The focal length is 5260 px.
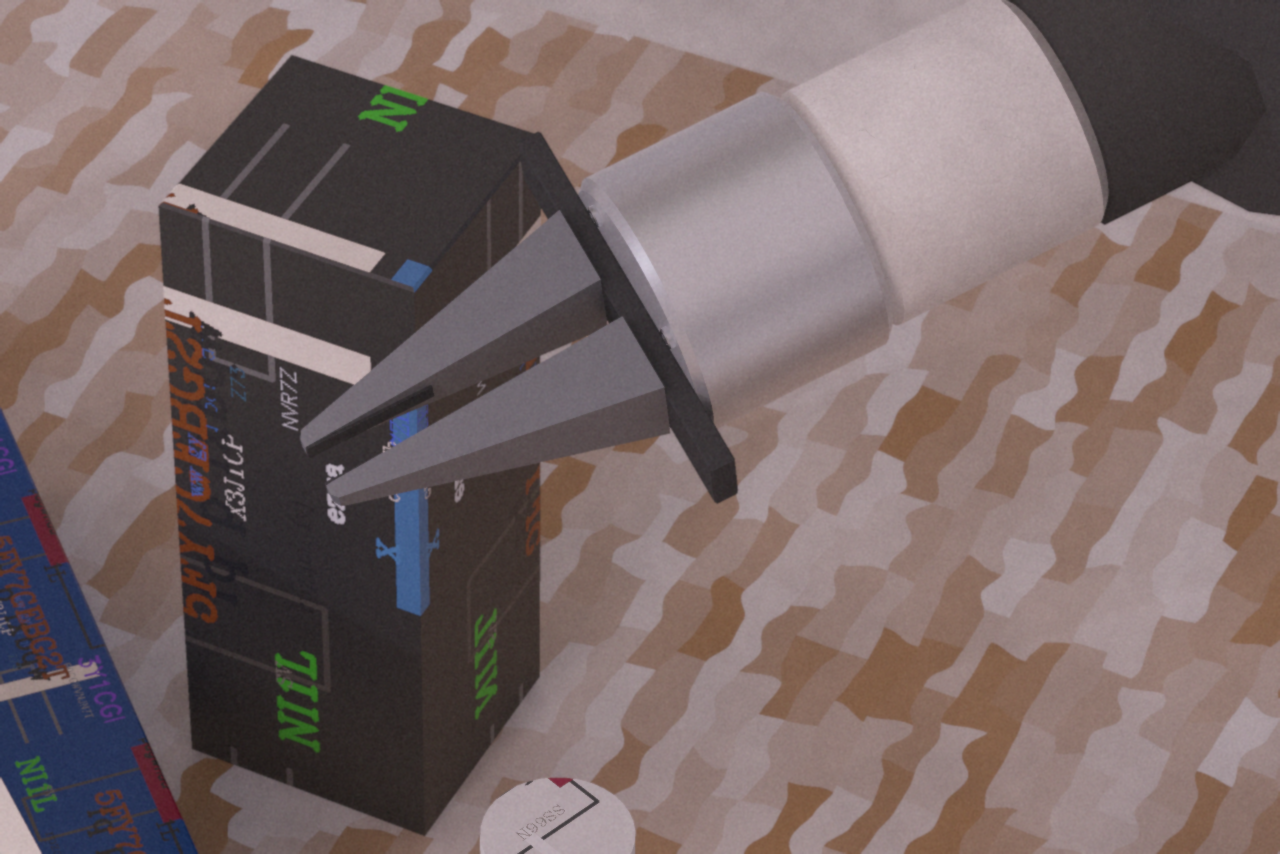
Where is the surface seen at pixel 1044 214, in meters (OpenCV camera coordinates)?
(0.089, -0.047, 1.157)

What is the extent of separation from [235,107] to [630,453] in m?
0.188

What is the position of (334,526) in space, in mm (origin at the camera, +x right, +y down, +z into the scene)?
(-74, 24, 1271)

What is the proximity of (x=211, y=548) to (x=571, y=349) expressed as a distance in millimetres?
180

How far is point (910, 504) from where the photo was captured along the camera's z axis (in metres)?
1.424

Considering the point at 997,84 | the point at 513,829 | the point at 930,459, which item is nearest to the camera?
the point at 513,829

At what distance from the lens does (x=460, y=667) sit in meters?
1.314

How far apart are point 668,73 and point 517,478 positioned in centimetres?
28.0

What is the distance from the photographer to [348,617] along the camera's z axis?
1.290 m

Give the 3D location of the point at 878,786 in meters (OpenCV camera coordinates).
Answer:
(0.061, 0.092, 1.346)

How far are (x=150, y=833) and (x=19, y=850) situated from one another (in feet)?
0.385

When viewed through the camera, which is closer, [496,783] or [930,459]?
[496,783]

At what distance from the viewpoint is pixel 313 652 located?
130.4 centimetres

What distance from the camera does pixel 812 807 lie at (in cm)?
134.0

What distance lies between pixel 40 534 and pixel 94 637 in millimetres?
41

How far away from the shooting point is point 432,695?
1.302m

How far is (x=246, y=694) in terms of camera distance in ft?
4.353

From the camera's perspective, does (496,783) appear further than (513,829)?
Yes

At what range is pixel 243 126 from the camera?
124.9cm

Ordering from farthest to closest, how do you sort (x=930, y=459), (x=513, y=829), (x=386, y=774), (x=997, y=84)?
(x=930, y=459)
(x=386, y=774)
(x=997, y=84)
(x=513, y=829)

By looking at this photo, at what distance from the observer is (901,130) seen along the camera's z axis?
114.6 centimetres

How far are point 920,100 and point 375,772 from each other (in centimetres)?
26.8
